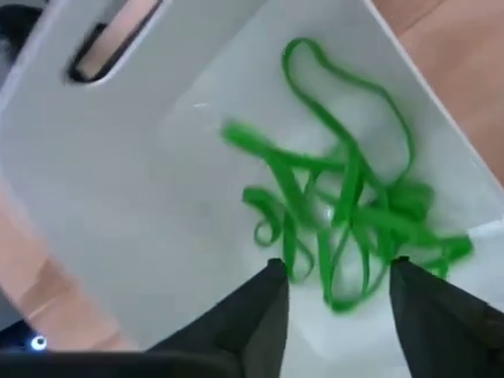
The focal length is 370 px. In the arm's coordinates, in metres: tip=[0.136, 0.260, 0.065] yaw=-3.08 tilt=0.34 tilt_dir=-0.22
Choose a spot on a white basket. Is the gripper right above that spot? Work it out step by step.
White basket: at (126, 176)
Going straight down, the gripper lands at: (371, 223)
Gap right in the image ~ -0.114 m
Gap up in the image ~ 0.017 m
Image right, in the arm's axes = (cos(yaw), sin(yaw)) = (cos(-3.08), sin(-3.08)) = (-0.998, -0.062)
Image up, in the arm's axes = (-sin(yaw), cos(yaw)) = (0.062, -0.998)
Move = gap right * image right + gap up * image up = -0.114 * (-0.998, -0.062) + 0.017 * (0.062, -0.998) = (0.115, -0.010) m
Target = tip + move = (0.136, 0.260) + (0.115, -0.010) = (0.251, 0.250) m
Length of the move = sqrt(0.115**2 + (-0.010)**2) = 0.115 m
Lined up (within 0.02 m)? 0.115 >= 0.02, so no
